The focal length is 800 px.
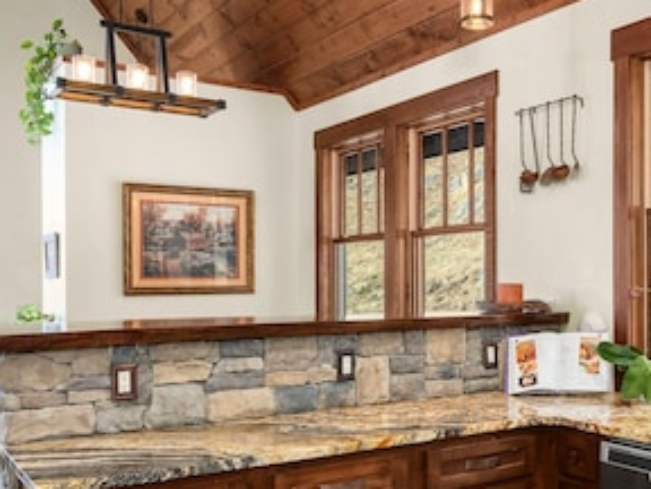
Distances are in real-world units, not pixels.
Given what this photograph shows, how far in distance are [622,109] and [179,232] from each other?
11.8 feet

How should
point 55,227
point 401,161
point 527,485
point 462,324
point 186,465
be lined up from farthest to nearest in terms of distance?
point 55,227
point 401,161
point 462,324
point 527,485
point 186,465

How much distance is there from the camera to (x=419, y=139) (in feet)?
16.6

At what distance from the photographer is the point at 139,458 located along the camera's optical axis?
2.28m

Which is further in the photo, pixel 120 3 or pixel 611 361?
pixel 120 3

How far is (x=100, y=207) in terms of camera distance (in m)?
5.83

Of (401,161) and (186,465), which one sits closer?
(186,465)

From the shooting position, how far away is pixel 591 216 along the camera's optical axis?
3575 mm

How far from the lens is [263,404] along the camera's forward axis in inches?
113

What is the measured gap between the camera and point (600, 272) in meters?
3.51

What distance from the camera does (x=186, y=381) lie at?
108 inches

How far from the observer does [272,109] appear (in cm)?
639

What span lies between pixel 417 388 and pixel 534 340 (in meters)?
0.56

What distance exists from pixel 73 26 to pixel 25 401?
5468mm

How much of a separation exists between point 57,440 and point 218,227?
3734 millimetres

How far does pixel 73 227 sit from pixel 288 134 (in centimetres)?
170

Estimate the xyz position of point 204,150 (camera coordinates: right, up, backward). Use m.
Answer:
(-0.84, 0.67, -6.17)

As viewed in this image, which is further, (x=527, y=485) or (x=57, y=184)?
(x=57, y=184)

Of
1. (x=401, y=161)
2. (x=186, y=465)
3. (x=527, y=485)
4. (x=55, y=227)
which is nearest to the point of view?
(x=186, y=465)

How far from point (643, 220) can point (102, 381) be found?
2.25 m

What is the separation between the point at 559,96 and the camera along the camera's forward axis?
3.78 meters

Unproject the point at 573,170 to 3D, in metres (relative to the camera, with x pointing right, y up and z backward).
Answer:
(1.17, 0.35, -3.67)

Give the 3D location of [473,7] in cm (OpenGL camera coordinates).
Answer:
(51, 79, -272)
